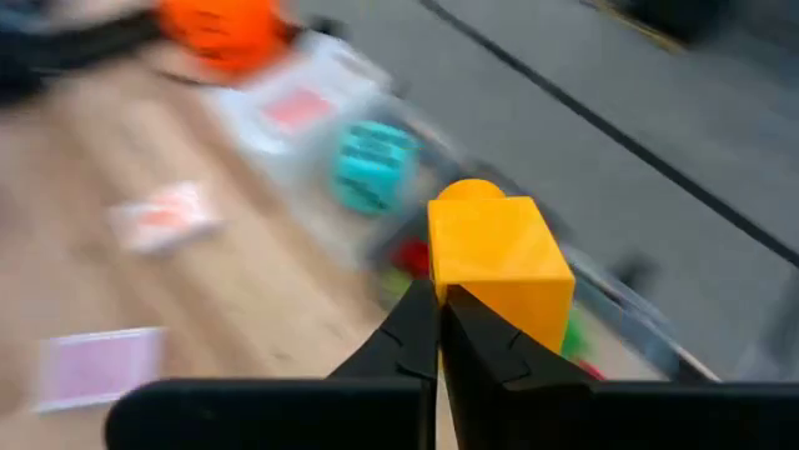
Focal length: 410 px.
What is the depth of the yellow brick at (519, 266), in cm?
11.0
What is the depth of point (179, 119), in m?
0.57
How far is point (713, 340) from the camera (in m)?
1.42
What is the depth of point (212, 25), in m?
0.54
